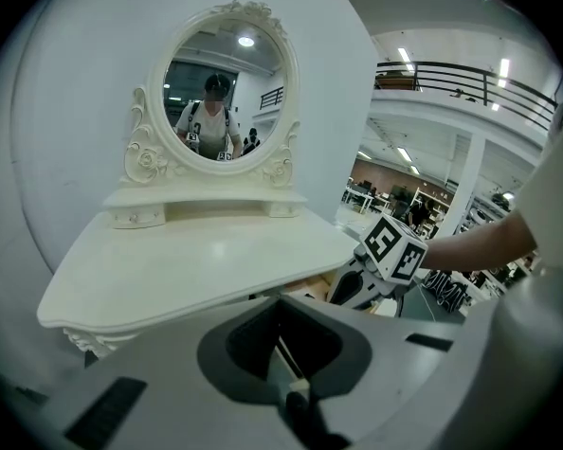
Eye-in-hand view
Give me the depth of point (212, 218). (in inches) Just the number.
18.9
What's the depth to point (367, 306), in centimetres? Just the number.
20.2
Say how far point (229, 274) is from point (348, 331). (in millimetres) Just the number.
281
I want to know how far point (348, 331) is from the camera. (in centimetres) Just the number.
5.7
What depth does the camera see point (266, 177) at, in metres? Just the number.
0.615
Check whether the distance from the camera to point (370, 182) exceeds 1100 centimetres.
no
